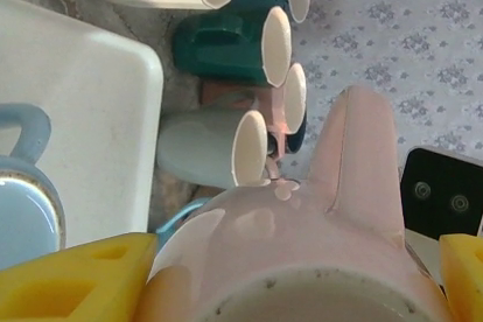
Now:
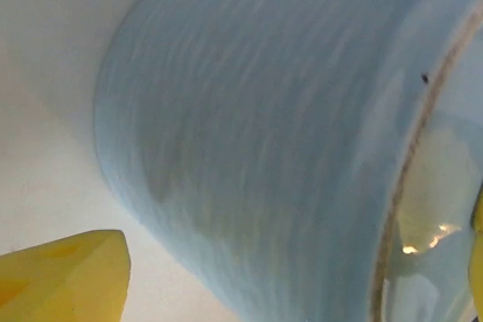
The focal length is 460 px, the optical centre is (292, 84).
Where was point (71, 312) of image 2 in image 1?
on the gripper
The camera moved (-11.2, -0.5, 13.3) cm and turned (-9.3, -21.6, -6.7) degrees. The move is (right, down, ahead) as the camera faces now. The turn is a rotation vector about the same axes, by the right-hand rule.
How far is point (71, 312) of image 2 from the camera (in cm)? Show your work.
Same point in image 1: it moves with the camera, so can't triangulate
Depth ≈ 7.2 cm
